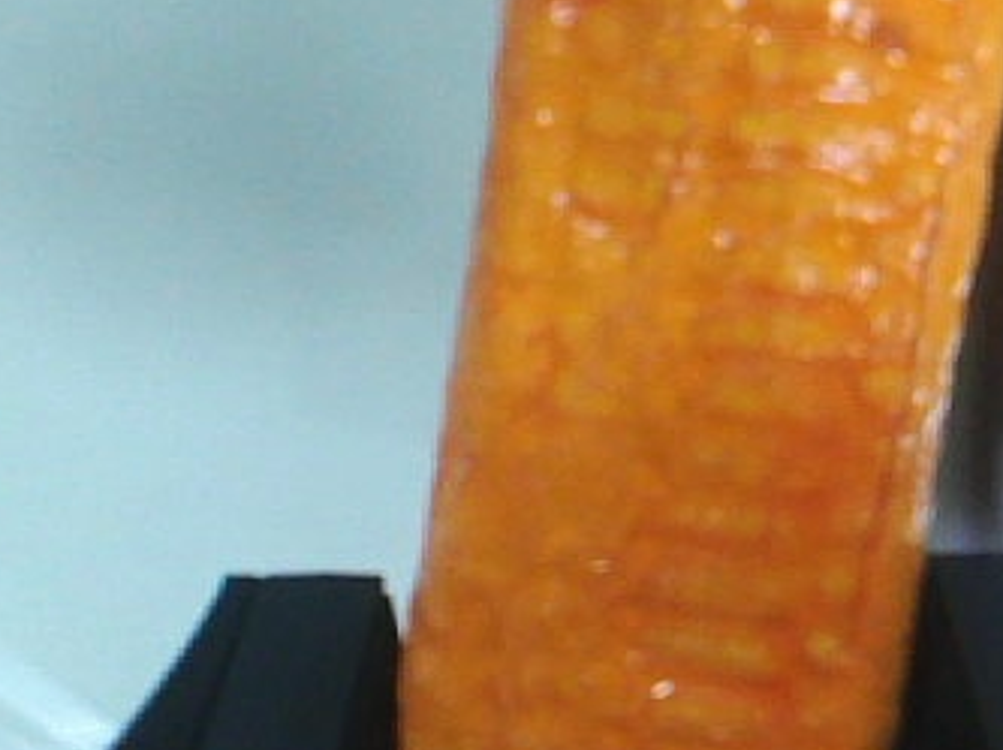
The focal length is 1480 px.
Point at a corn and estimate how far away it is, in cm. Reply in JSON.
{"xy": [748, 284], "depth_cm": 9.5}
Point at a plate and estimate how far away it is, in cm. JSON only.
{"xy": [28, 194], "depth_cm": 21.9}
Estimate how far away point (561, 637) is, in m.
0.097
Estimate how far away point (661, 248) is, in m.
0.095
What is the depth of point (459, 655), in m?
0.100
